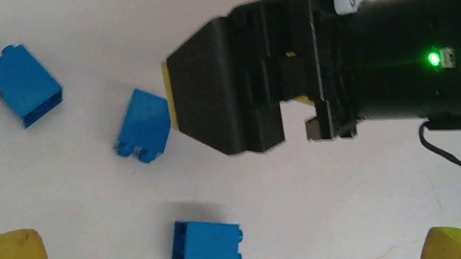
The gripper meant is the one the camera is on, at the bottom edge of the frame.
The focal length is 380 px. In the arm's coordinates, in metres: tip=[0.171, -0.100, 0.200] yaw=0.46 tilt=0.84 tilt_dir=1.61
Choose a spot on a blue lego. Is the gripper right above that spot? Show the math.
Blue lego: pixel (13, 75)
Spot straight below the gripper: (121, 235)
Gap right in the picture ≈ -0.075 m
Gap up in the picture ≈ 0.095 m
Picture right, in the arm's axes = (cos(yaw), sin(yaw)) = (cos(0.46), sin(0.46)) = (0.896, 0.444)
Picture up, in the arm's axes = (-sin(yaw), cos(yaw)) = (-0.444, 0.896)
Move = gap right × picture right + gap up × picture up = -0.075 × (0.896, 0.444) + 0.095 × (-0.444, 0.896) = (-0.109, 0.052) m
Goal = tip + move = (0.171, -0.100) + (-0.109, 0.052) = (0.062, -0.048) m
Distance to move = √((-0.109)² + 0.052²) = 0.121 m
Lined up (within 0.02 m)? 0.121 ≥ 0.02, so no
